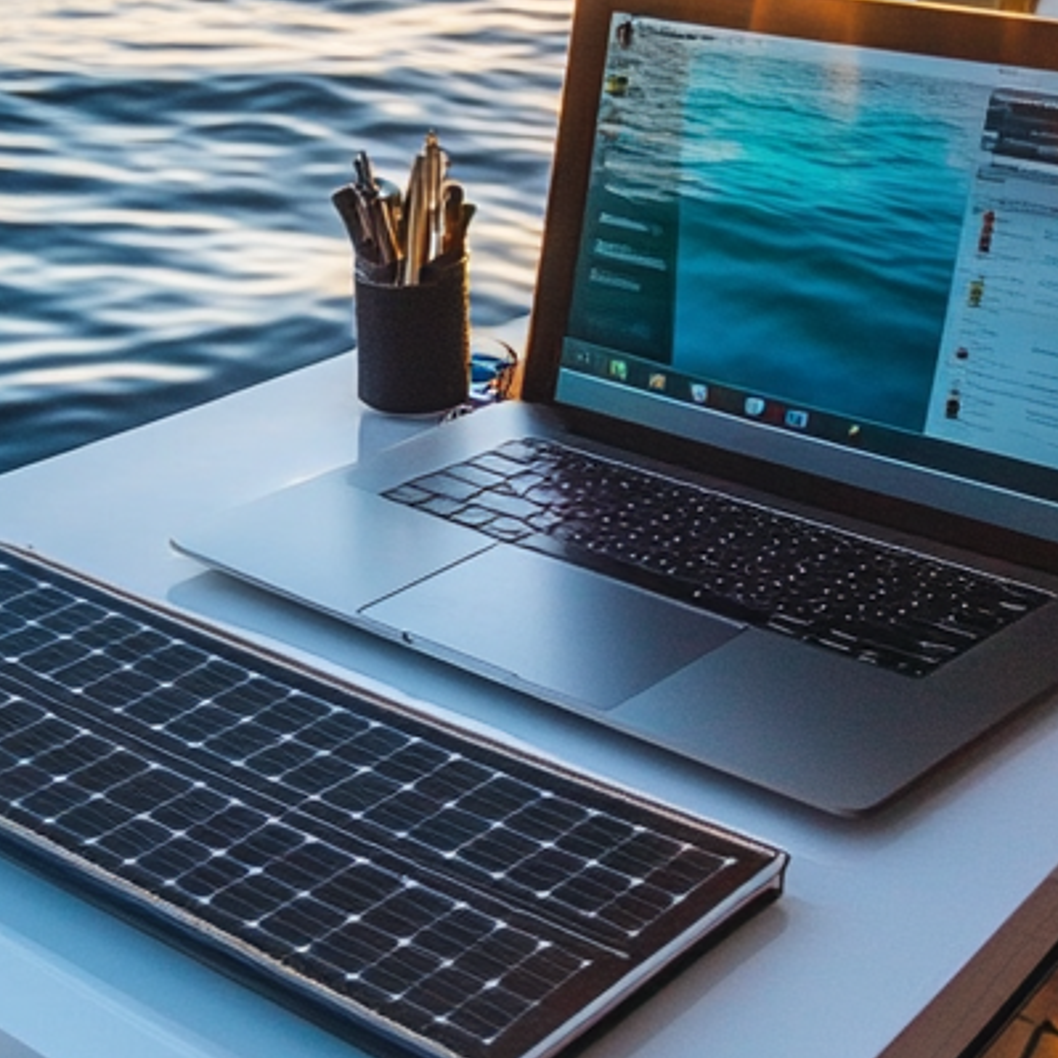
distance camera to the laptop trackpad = 36.3 inches
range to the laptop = 41.4 inches
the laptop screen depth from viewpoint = 40.3 inches
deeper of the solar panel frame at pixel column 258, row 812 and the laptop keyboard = The laptop keyboard
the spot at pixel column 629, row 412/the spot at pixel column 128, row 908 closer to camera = The spot at pixel column 128, row 908
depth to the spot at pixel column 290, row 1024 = 26.8 inches
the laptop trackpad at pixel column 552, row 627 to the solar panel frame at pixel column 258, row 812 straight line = 8.0 inches
